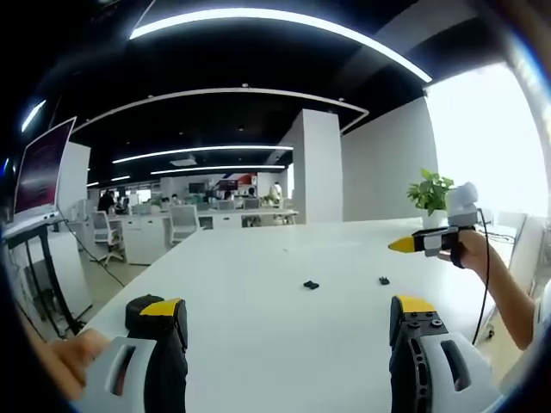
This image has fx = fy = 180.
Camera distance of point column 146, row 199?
Estimated at 458.7 cm.
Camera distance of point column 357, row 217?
Estimated at 388.2 cm.
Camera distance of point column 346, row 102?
Estimated at 282.6 cm.
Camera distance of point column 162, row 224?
Estimated at 235.7 cm.
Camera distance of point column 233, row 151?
Estimated at 533.2 cm.
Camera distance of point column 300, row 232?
Estimated at 100.3 cm.
